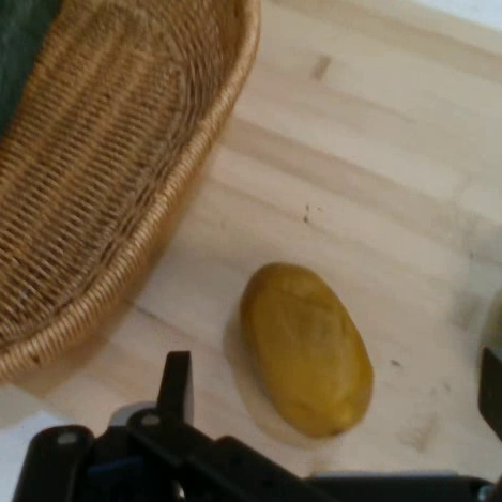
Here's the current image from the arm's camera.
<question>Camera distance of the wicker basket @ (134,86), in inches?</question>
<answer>16.6 in</answer>
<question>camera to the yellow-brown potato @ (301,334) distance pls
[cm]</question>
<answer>30.1 cm</answer>
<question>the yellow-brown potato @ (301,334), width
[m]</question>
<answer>0.050 m</answer>
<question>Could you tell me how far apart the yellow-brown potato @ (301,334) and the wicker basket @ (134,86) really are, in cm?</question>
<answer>21.2 cm</answer>
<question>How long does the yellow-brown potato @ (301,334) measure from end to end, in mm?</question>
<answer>87 mm</answer>
